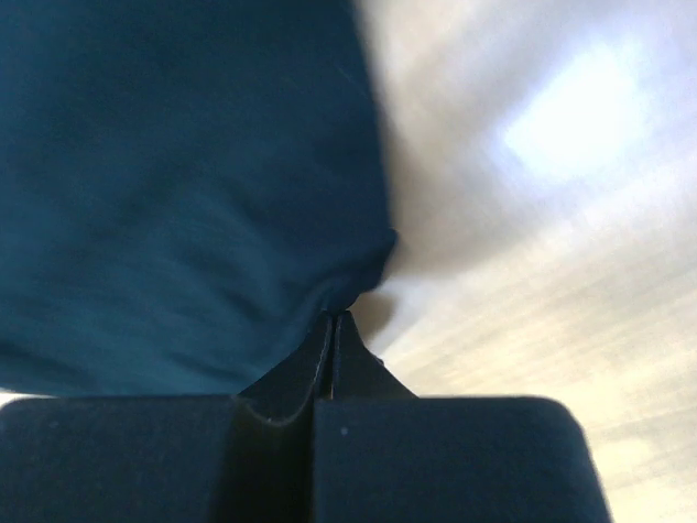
Not the pixel distance, the real one: how far is the spot at pixel (505, 68) from the spot at pixel (218, 248) (centimeters)?
I get 10.3 cm.
So how far is the spot at pixel (68, 13) from the spot at pixel (470, 287) (centimeters)?
13.8 cm or so.
In this picture, how far from the camera is the spot at pixel (50, 369) (centimeters)?
19.6 cm or so.
Estimate how far the spot at pixel (622, 259) lies from the spot at pixel (50, 369) in the physical scene. Measure in centimeters.
My estimate is 23.5 cm.
Tell me the distance from the camera to the spot at pixel (348, 68). Measure in centimeters.
11.5 cm, roughly.
